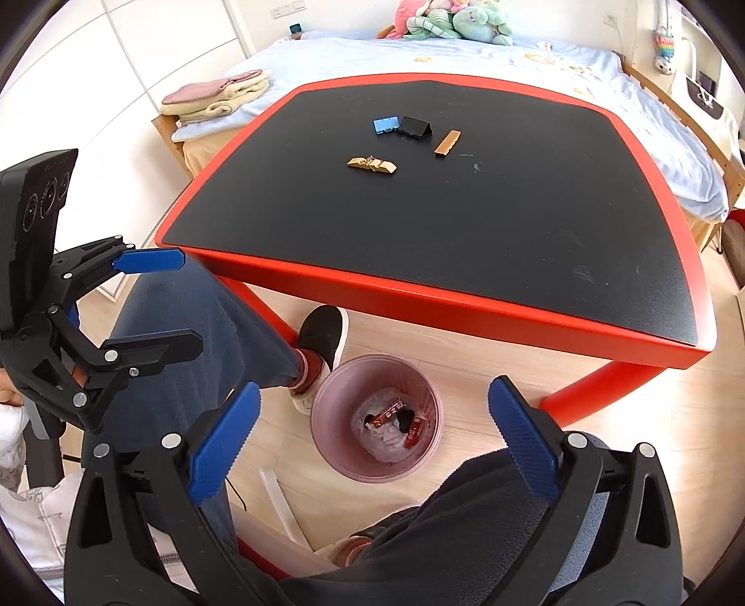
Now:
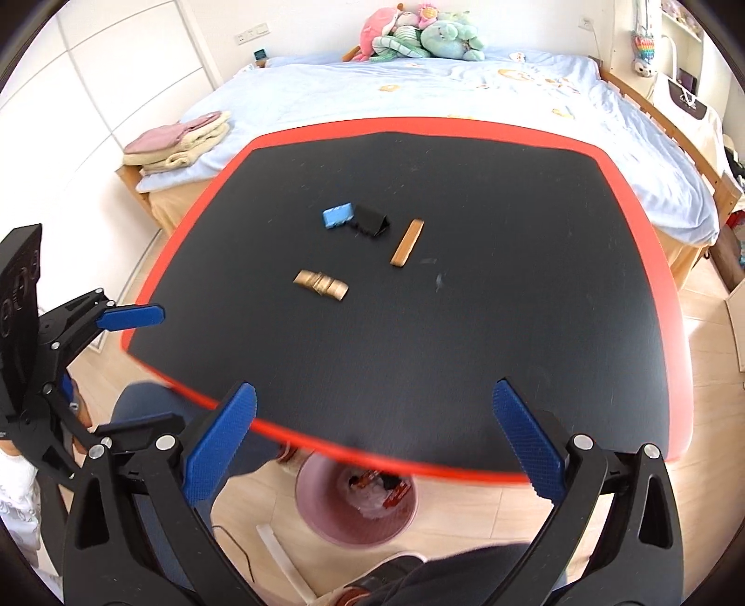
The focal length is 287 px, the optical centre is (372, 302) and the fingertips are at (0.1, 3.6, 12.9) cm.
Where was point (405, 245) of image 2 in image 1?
[446, 143]
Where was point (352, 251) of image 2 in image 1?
[399, 147]
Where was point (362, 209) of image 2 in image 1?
[408, 118]
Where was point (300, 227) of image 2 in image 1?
[349, 136]
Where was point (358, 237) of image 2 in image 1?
[404, 139]
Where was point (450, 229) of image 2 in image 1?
[483, 139]
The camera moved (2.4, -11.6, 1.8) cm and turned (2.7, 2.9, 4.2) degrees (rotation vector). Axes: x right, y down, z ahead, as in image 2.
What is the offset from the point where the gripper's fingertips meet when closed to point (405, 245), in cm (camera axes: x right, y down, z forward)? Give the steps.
In image 1: (446, 143)
Lens distortion: too large to triangulate
Depth by eye: about 28.0 cm
Right of the camera: about 3.3 cm
Down from the camera: about -5.7 cm
Offset = (right, down, depth) - fingertips = (3.3, -5.7, 28.0) - (0.1, 3.6, 12.9) = (3.2, -9.3, 15.1) cm
Is that point where the fingertips would close? no
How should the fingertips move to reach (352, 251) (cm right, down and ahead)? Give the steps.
In image 1: (399, 147)
Lens distortion: too large to triangulate
Depth by eye: about 29.3 cm
Right of the camera = (x - centre x) * depth / focal length = (352 - 372) * 29.3 / 287 = -2.0 cm
Down from the camera = (y - centre y) * depth / focal length = (251 - 302) * 29.3 / 287 = -5.2 cm
Offset = (right, down, depth) - fingertips = (-2.0, -5.2, 29.3) - (0.1, 3.6, 12.9) = (-2.1, -8.8, 16.4) cm
Is that point where the fingertips would close? no
